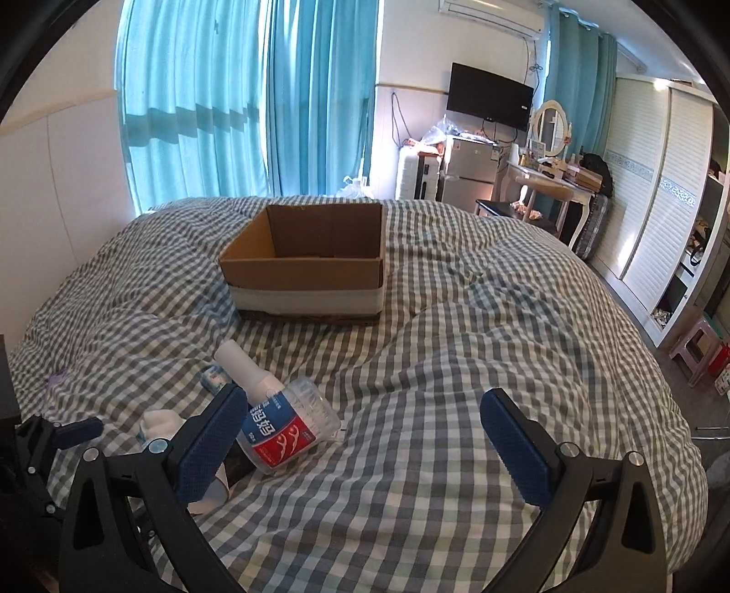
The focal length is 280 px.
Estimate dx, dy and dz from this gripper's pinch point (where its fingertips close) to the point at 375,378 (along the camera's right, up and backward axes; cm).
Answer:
(1.1, -4.5, -18.0)

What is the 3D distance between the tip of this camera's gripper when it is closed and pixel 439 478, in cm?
9.8

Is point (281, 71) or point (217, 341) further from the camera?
point (281, 71)

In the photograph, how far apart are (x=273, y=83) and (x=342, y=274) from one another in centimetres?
237.0

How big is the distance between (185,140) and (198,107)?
23.2 cm

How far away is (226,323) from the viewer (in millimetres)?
397

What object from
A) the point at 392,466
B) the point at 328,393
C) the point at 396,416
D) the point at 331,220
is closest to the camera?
the point at 392,466

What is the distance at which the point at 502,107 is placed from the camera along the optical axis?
65.14 inches

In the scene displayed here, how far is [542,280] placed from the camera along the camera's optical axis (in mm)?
430

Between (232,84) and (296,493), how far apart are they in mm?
2073

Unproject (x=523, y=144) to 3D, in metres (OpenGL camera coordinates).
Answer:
(1.372, 1.402, -1.860)

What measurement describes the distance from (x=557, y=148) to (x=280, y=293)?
2.67m

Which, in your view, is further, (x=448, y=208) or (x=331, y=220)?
(x=448, y=208)

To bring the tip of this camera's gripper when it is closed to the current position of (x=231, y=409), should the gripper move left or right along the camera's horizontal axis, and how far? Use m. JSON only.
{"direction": "left", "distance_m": 0.050}

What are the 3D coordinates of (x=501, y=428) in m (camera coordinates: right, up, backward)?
(0.048, -0.043, -0.084)

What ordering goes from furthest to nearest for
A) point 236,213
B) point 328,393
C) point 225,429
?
point 236,213
point 328,393
point 225,429

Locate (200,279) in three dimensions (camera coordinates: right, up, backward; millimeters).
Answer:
(-293, 48, -440)

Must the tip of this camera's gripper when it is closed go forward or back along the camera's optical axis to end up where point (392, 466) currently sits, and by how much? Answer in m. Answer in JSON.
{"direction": "forward", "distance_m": 0.050}

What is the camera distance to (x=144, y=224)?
53.4cm

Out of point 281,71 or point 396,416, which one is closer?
point 396,416

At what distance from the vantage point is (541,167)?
5.719 feet

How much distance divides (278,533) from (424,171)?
202.3 centimetres

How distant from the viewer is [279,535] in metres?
0.14

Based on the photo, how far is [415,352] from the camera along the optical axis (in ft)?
1.07

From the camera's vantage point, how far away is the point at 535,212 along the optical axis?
1.50 meters

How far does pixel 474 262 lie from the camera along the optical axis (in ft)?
1.78

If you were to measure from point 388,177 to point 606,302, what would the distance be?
2.13 meters
